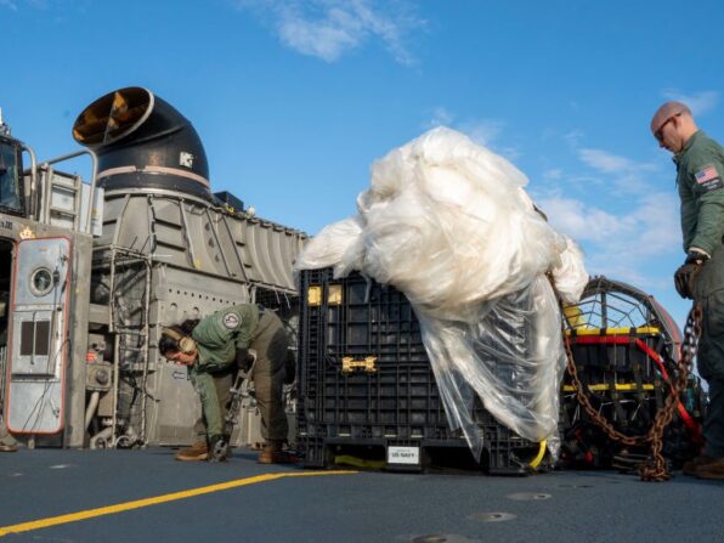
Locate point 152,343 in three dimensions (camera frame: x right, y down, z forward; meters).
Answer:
(-2.66, 0.91, 10.57)

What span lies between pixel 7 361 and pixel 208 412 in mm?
3239

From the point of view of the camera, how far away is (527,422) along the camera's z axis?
554cm

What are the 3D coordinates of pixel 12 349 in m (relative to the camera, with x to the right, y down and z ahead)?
(-3.83, 0.85, 9.05)

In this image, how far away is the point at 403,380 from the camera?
5842 millimetres

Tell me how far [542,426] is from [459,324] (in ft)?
2.79

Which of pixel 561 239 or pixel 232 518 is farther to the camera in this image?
pixel 561 239

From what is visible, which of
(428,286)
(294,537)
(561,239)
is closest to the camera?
(294,537)

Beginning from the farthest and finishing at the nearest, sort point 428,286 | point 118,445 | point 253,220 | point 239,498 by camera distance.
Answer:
point 253,220
point 118,445
point 428,286
point 239,498

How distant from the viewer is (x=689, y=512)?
3.85 metres

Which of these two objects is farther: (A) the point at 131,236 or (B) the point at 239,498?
(A) the point at 131,236

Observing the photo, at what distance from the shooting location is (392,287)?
595 centimetres

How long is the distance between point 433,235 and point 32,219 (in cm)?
604

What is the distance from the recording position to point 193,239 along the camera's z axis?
12158 mm

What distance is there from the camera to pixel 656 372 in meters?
6.61

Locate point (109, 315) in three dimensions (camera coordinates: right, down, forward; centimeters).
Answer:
(-311, 54, 1025)

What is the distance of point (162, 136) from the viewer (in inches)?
490

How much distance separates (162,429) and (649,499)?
735cm

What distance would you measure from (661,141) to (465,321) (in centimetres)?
191

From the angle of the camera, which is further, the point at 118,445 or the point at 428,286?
the point at 118,445

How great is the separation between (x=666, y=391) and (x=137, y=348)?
654 centimetres

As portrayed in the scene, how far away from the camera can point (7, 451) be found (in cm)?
775

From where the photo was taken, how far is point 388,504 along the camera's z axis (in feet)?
13.6
